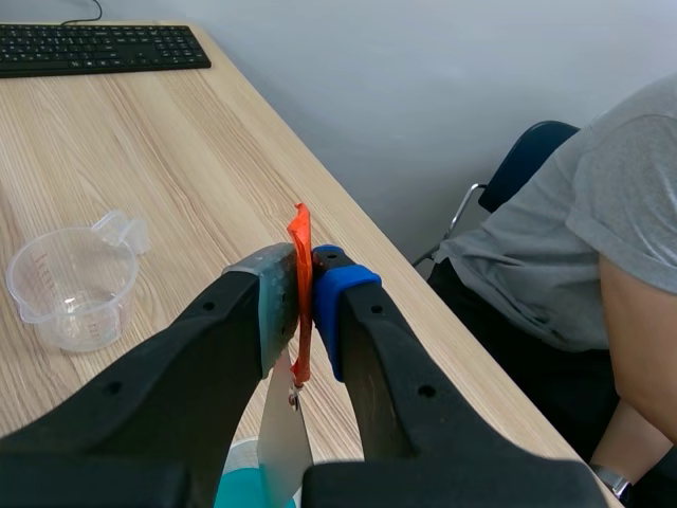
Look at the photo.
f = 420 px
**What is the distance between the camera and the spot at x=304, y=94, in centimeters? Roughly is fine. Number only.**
89

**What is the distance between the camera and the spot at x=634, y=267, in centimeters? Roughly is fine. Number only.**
49

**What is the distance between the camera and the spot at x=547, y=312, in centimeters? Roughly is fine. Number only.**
68

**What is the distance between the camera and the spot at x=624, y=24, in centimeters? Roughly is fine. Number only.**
73

